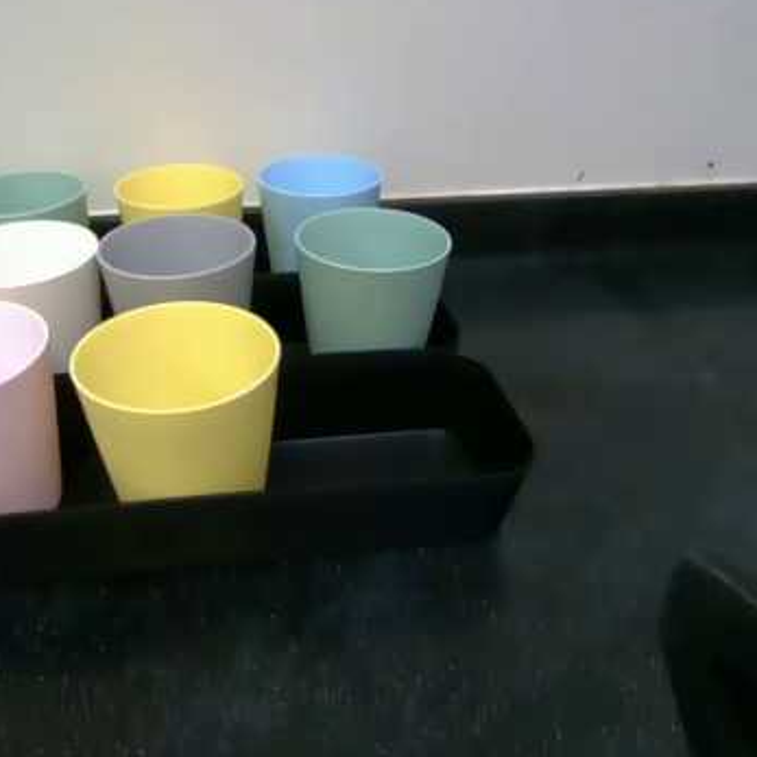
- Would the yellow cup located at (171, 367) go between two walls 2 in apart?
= Nope.
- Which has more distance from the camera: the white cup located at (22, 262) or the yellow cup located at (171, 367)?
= white cup
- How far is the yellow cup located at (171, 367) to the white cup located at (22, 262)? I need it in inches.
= 4.6
